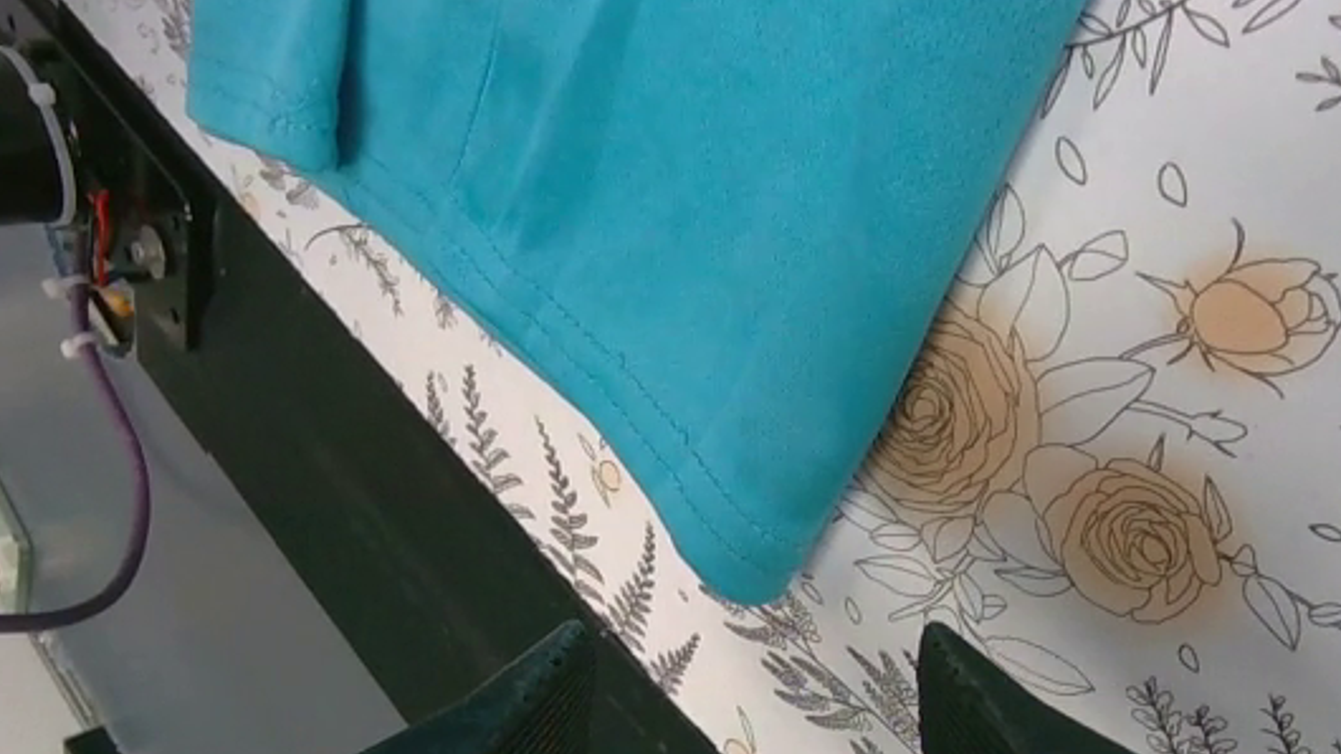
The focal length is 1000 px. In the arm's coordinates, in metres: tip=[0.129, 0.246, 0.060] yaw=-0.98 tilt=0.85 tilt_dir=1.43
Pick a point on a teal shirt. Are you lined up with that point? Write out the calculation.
Teal shirt: pixel (692, 137)
Spot straight below the gripper: (924, 551)
Offset right in the image ≈ -0.052 m
Offset up in the image ≈ 0.072 m
Image right, in the arm's axes = (cos(yaw), sin(yaw)) = (cos(-0.98), sin(-0.98)) = (0.557, -0.830)
Image up, in the arm's axes = (-sin(yaw), cos(yaw)) = (0.830, 0.557)
Move = offset right × image right + offset up × image up = -0.052 × (0.557, -0.830) + 0.072 × (0.830, 0.557) = (0.031, 0.083) m
New position = tip + move = (0.129, 0.246) + (0.031, 0.083) = (0.160, 0.329) m
Length of the move = √(0.031² + 0.083²) = 0.089 m
Lined up (within 0.02 m)? 0.089 ≥ 0.02, so no
